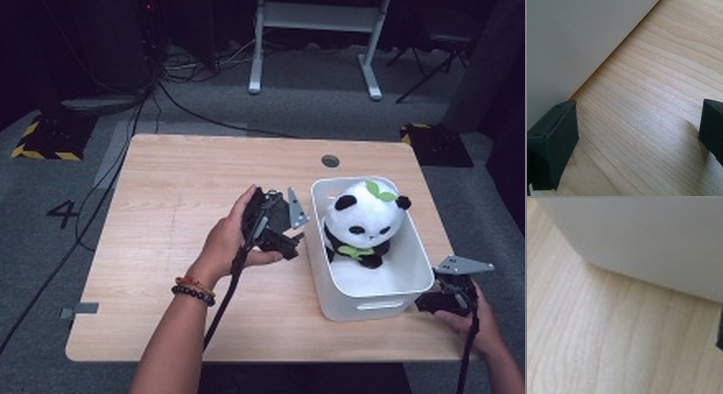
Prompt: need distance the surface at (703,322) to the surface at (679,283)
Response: Approx. 2.9 cm.

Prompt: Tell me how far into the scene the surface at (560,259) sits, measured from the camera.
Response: Approx. 28.9 cm.

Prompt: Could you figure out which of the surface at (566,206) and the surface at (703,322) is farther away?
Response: The surface at (703,322).

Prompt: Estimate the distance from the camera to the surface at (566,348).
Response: Approx. 26.4 cm.

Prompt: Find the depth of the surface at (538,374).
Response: Approx. 26.1 cm.

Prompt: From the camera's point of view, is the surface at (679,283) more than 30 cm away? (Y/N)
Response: N.

